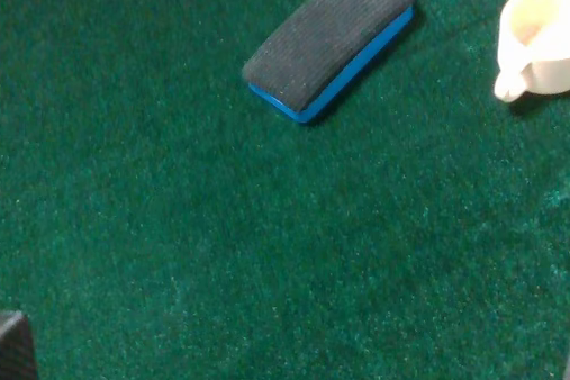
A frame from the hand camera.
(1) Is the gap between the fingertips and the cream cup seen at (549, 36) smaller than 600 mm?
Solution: Yes.
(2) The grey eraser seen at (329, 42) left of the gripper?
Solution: No.
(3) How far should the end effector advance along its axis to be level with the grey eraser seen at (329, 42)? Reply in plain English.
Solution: Looking down the gripper's axis, the fingertips are behind the grey eraser seen at (329, 42) by 0.308 m.
